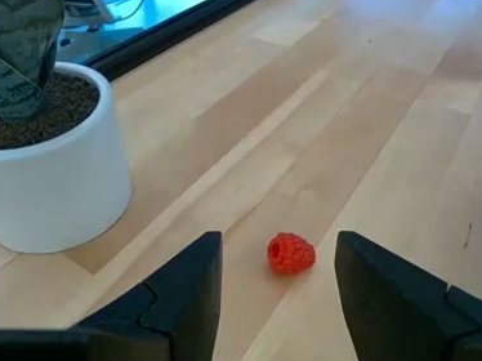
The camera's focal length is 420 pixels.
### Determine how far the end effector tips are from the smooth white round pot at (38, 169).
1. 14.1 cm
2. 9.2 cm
1.

